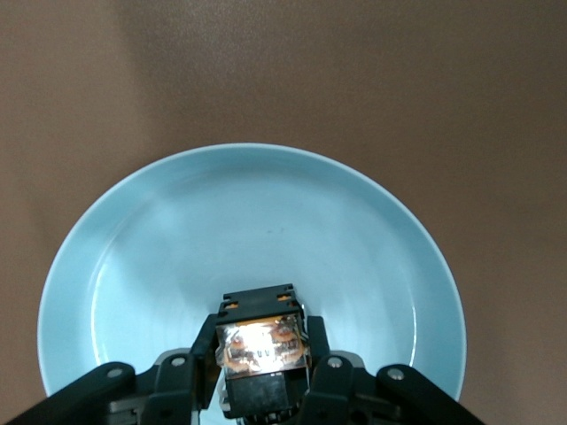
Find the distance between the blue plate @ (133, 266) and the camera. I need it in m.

0.156 m

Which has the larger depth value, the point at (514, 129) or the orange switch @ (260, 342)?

the point at (514, 129)

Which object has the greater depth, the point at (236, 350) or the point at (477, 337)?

the point at (477, 337)

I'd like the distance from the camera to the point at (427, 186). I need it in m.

0.157 m

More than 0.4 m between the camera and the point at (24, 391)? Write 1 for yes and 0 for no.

0

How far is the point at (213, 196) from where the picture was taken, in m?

0.150 m

